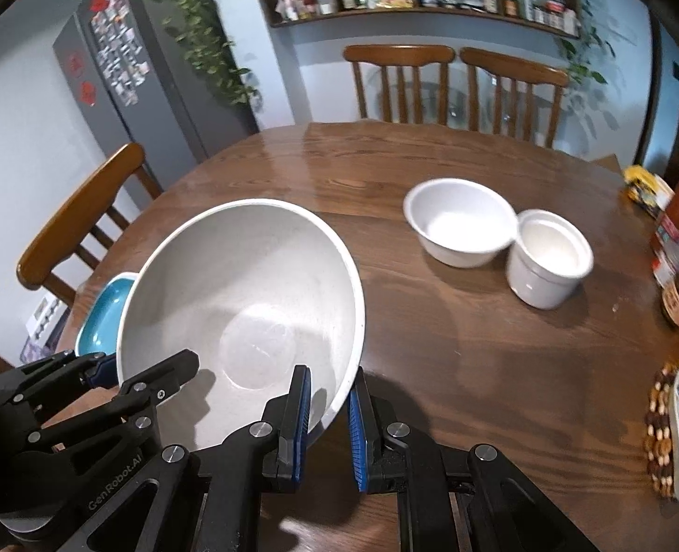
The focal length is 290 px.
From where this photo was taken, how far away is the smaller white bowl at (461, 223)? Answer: 31.5cm
